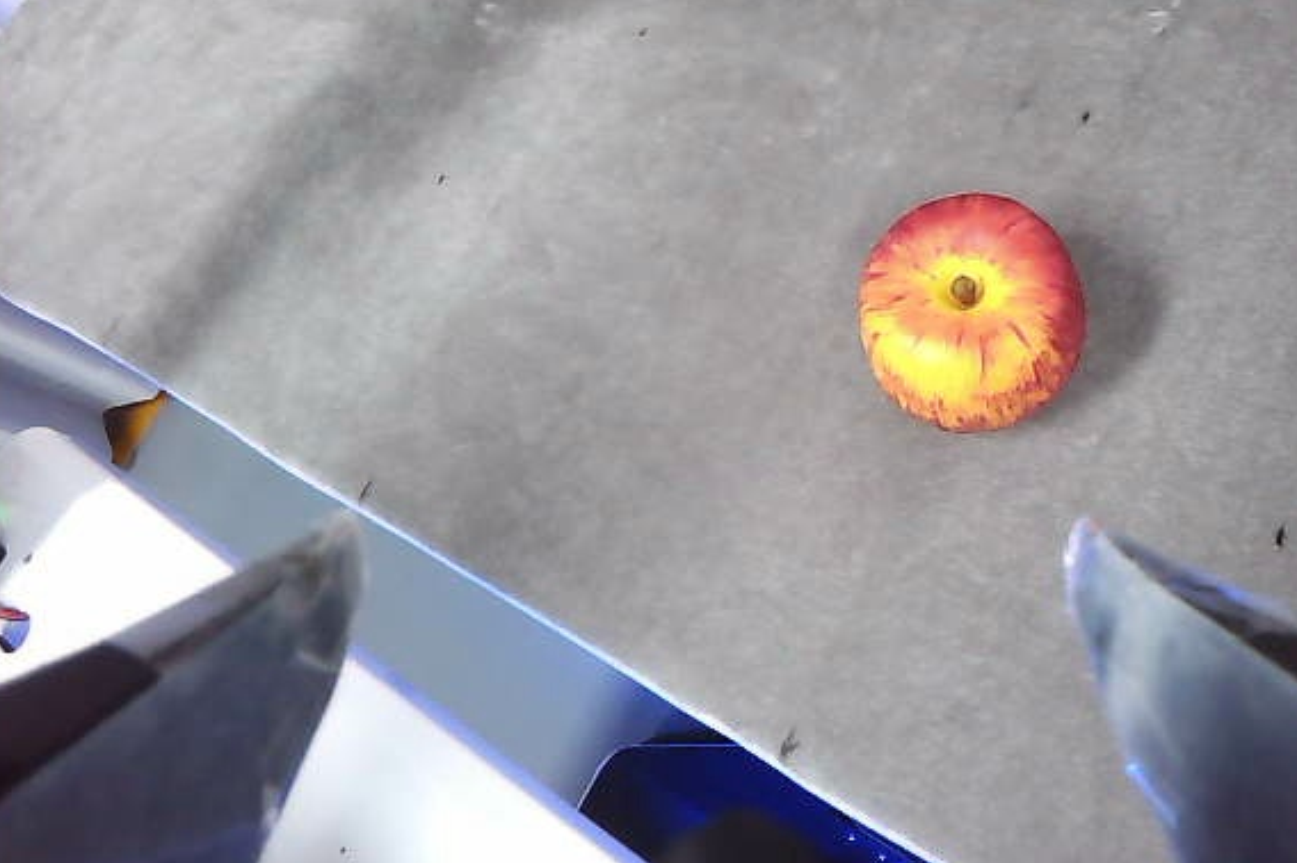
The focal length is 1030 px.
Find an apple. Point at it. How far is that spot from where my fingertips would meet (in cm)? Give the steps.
Where the fingertips would meet: pixel (723, 548), depth ≈ 13.4 cm
Apple: pixel (971, 307), depth ≈ 30.4 cm
Ahead = object depth - fingertip depth = 30.4 - 13.4 = 17.0 cm
Right of the fingertips ≈ 7.3 cm
Down from the fingertips ≈ -3.9 cm
Total distance = √(ahead² + right² + down²) = √(17.0² + 7.3² + (-3.9)²) = 18.9 cm
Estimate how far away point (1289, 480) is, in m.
0.308
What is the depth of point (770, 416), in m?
0.384
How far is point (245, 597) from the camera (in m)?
0.105
